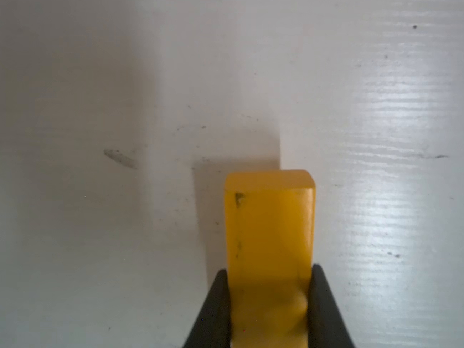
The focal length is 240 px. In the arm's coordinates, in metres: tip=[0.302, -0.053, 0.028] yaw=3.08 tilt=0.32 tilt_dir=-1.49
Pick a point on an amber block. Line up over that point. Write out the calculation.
Amber block: at (270, 226)
Going straight down, the gripper lands at: (262, 280)
Offset right in the picture: about 0.002 m
Offset up in the picture: about 0.028 m
Picture right, in the arm's axes = (cos(yaw), sin(yaw)) = (cos(3.08), sin(3.08)) = (-0.998, 0.062)
Picture up, in the arm's axes = (-sin(yaw), cos(yaw)) = (-0.062, -0.998)
Move = offset right * picture right + offset up * picture up = 0.002 * (-0.998, 0.062) + 0.028 * (-0.062, -0.998) = (-0.004, -0.028) m
Goal = tip + move = (0.302, -0.053) + (-0.004, -0.028) = (0.298, -0.081) m
Length of the move = sqrt((-0.004)^2 + (-0.028)^2) = 0.028 m
Lined up before moving (within 0.02 m)? 0.028 >= 0.02, so no
